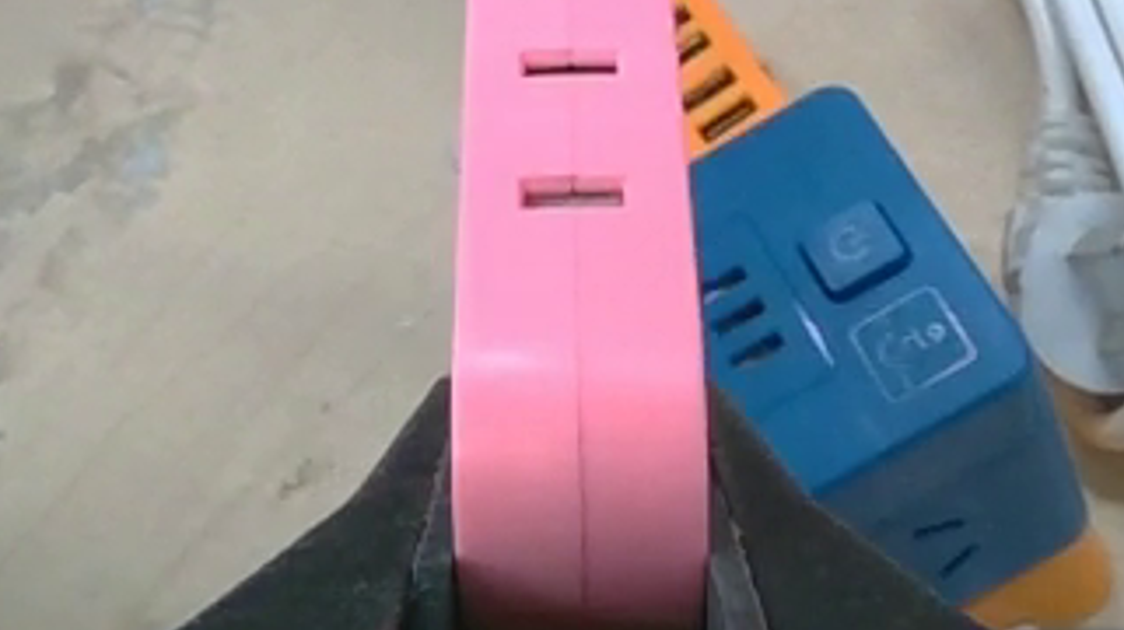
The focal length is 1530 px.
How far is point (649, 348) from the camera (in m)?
0.099
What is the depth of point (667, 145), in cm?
11.1
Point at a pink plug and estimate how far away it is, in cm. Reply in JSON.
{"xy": [583, 239], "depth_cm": 10.5}
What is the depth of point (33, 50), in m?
0.476
